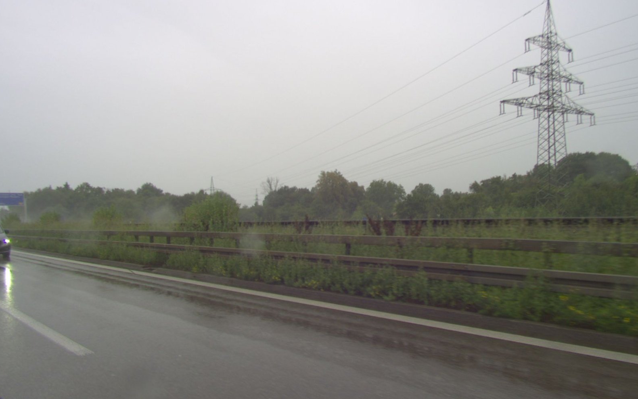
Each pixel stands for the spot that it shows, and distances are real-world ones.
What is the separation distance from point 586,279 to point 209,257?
29.8 feet

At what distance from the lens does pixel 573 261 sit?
5.79 metres

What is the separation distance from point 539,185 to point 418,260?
72540mm

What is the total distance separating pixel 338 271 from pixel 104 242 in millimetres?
12763

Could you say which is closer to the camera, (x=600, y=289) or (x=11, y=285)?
(x=600, y=289)

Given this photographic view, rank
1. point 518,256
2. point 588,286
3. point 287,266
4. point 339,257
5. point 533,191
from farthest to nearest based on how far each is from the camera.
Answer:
point 533,191 > point 287,266 > point 339,257 > point 518,256 > point 588,286

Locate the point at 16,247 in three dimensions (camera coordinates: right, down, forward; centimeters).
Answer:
(-1913, 294, 2574)

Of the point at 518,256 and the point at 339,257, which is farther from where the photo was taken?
the point at 339,257

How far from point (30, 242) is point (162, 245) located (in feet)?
45.4

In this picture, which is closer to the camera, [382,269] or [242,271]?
[382,269]

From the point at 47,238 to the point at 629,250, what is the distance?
85.5 ft

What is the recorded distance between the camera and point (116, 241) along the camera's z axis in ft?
54.0

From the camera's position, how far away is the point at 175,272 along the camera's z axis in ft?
38.9

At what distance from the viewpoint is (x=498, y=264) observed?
6.14 metres

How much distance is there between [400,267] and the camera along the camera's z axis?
7.30 m

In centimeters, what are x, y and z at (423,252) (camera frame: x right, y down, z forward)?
(195, 96, 742)

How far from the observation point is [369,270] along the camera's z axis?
7.63m

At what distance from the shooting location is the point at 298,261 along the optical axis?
9.06m

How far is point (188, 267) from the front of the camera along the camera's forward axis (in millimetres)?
11829

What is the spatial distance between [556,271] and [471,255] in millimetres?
1401

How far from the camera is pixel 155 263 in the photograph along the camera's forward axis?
541 inches

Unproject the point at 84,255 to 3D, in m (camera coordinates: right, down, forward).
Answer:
(-10.05, 2.31, 17.38)

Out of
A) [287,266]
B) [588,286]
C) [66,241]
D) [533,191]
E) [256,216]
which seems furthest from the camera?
[533,191]
